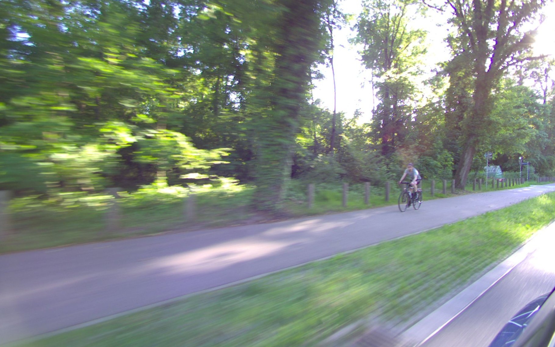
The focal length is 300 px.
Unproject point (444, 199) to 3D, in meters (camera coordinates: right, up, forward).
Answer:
(7.92, -1.18, 14.50)

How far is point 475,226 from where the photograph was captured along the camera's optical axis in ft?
26.0

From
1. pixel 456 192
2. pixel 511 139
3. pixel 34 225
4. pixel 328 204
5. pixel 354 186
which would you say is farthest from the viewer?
pixel 511 139

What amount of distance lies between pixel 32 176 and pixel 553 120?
224ft

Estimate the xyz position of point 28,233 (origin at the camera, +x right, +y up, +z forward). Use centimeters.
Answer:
(-436, -102, 527)

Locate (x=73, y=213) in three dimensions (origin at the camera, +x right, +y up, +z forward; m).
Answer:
(-4.30, -0.82, 6.37)

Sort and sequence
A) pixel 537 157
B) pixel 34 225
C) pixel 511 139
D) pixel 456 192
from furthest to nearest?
1. pixel 537 157
2. pixel 511 139
3. pixel 456 192
4. pixel 34 225

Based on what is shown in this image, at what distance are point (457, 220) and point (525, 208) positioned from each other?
4.81m

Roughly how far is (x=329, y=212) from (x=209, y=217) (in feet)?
13.2

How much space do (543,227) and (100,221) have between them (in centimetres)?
1134

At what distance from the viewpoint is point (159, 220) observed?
21.9 feet

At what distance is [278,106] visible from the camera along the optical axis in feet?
25.7

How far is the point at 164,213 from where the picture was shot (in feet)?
24.0

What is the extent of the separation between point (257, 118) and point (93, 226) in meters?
4.71

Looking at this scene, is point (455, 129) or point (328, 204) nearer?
point (328, 204)

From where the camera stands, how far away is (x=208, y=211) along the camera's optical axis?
7.91 meters

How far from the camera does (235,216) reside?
751 centimetres

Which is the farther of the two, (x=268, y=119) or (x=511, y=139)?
(x=511, y=139)

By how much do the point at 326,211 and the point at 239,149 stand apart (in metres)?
8.57

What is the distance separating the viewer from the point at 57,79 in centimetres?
602

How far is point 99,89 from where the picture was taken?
8.63m

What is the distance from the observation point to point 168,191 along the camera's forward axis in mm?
8333

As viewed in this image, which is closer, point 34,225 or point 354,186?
point 34,225
